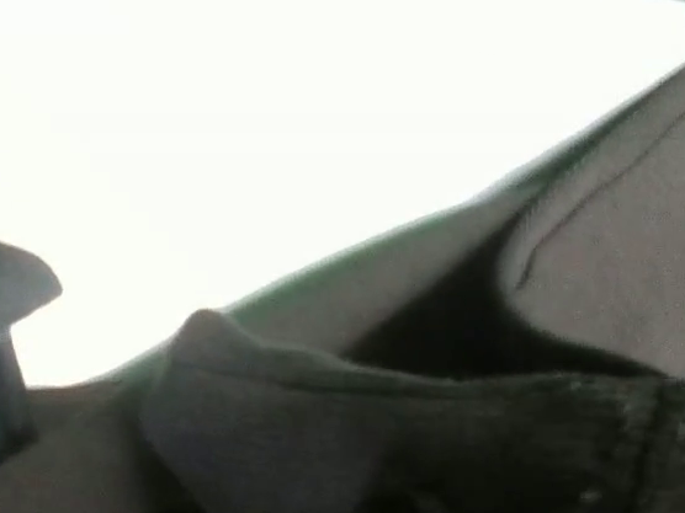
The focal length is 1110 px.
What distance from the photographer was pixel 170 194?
161 mm

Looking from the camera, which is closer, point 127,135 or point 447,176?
point 127,135

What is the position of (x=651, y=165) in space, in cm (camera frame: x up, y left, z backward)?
(1.8, -6.1, -22.8)

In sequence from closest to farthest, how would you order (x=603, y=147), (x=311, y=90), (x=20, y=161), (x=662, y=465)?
(x=662, y=465)
(x=20, y=161)
(x=311, y=90)
(x=603, y=147)

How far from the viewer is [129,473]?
0.130m

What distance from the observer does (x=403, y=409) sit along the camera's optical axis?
11.7 cm

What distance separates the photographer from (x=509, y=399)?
0.374ft

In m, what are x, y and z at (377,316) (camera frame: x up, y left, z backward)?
(-0.009, -0.005, -0.174)

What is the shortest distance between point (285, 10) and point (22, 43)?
0.155ft

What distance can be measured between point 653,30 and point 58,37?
5.55 inches

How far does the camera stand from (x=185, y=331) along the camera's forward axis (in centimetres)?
13.2

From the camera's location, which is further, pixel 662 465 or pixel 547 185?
pixel 547 185

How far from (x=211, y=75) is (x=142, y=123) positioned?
0.051 ft

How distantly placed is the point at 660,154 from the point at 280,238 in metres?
0.096

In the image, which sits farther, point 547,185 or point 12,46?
point 547,185

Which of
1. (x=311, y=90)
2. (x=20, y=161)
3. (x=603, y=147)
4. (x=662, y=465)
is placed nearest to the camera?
(x=662, y=465)

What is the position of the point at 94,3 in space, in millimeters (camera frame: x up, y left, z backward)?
(36, 36, -159)

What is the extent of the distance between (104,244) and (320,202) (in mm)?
40

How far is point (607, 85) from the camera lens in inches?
9.12

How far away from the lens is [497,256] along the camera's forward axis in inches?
7.55

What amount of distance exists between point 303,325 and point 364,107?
43mm

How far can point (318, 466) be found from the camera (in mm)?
120

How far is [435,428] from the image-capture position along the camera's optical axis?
0.116m
